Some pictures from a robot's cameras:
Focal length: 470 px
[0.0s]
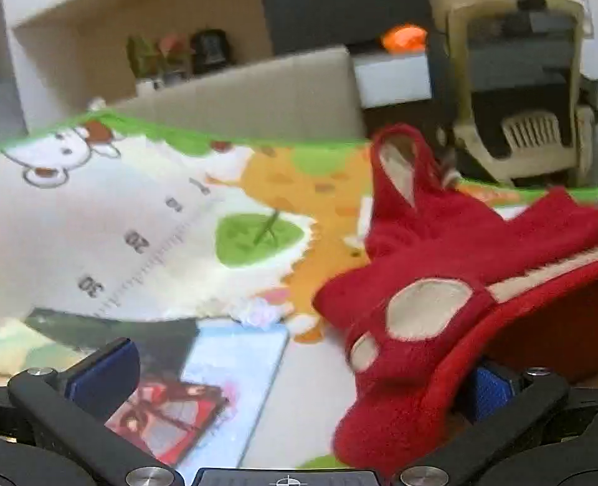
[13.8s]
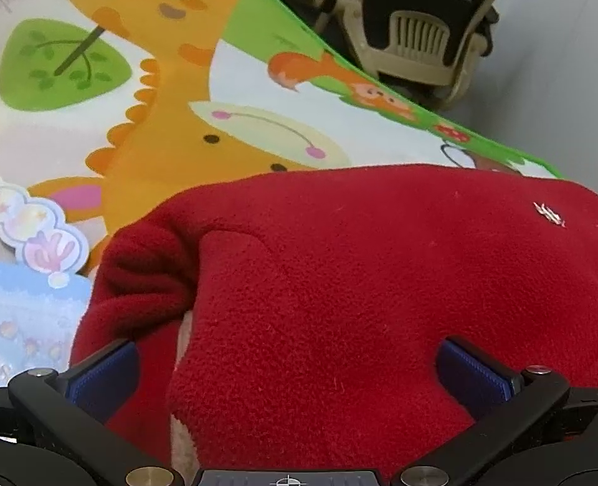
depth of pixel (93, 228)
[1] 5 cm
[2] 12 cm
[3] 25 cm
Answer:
3
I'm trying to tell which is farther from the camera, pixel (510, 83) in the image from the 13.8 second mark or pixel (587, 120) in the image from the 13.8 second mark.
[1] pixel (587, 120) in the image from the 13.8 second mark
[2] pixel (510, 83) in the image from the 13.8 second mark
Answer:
2
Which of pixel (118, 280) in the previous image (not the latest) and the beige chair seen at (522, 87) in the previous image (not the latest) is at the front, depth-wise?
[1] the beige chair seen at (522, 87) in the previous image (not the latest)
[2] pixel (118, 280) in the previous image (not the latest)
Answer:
2
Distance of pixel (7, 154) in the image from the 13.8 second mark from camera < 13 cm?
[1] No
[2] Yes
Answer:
1
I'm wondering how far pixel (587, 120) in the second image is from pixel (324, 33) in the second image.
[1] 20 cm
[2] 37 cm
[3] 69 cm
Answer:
3
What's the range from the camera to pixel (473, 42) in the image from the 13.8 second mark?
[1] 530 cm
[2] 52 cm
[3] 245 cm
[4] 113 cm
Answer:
4
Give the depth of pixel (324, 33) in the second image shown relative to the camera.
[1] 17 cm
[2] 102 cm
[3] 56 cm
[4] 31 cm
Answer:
2
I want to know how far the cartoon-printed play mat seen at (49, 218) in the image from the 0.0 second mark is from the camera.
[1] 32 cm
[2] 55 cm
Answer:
2
